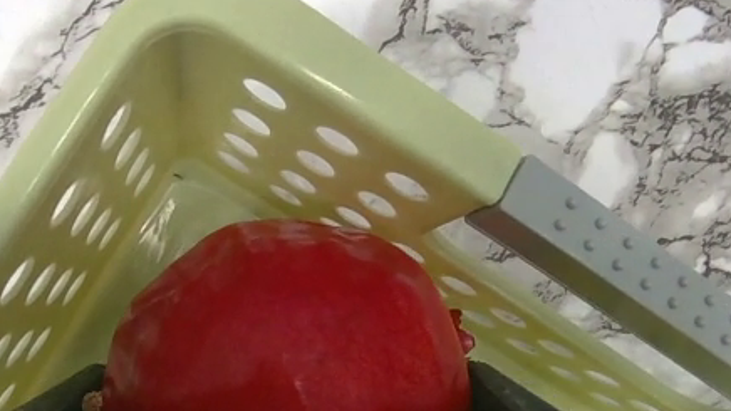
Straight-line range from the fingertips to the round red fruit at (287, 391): 0.047 m.
